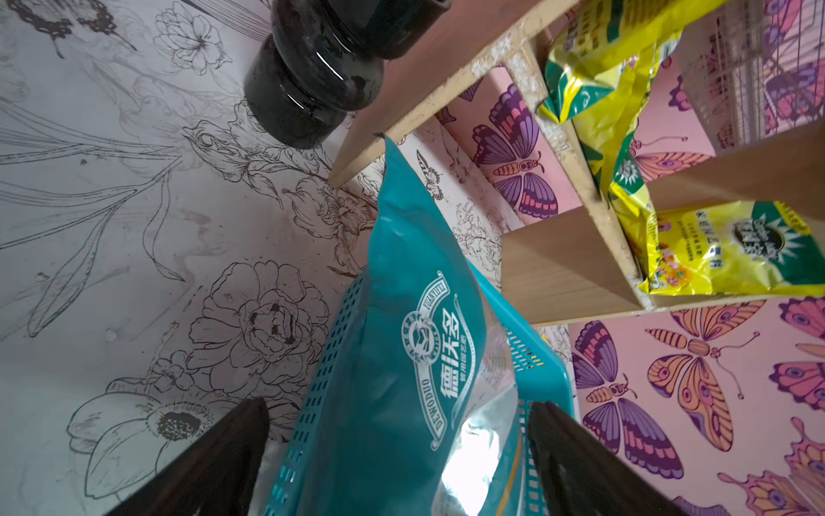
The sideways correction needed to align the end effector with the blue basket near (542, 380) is 7.1 inches right.
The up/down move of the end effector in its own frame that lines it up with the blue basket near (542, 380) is 8.2 inches down.
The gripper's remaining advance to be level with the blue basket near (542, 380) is 7.6 inches.
